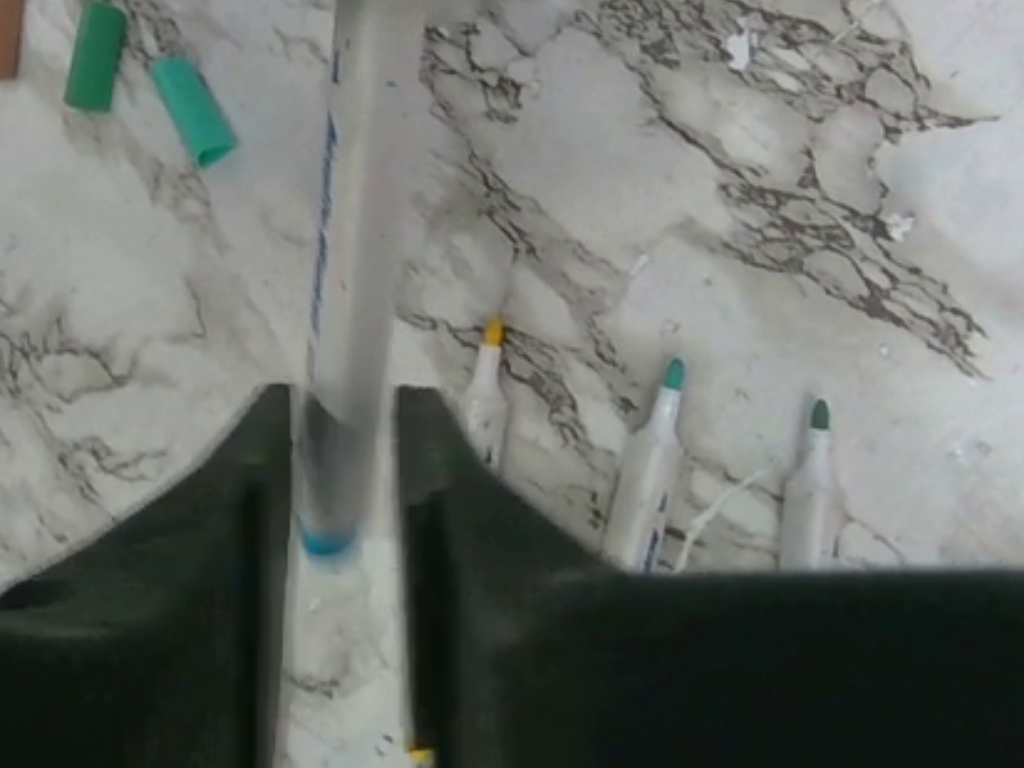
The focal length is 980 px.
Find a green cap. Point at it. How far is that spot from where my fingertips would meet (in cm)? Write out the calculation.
Where the fingertips would meet: pixel (349, 402), depth ~ 14.9 cm
Green cap: pixel (194, 110), depth ~ 26.8 cm
Forward = object depth - fingertip depth = 26.8 - 14.9 = 11.9 cm
Right of the fingertips ~ -4.8 cm
Down from the fingertips ~ -6.5 cm
Straight-line distance = sqrt(forward**2 + right**2 + down**2) = sqrt(11.9**2 + (-4.8)**2 + (-6.5)**2) = 14.4 cm
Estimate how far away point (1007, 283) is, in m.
0.22
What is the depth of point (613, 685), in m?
0.03
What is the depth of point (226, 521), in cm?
9.1
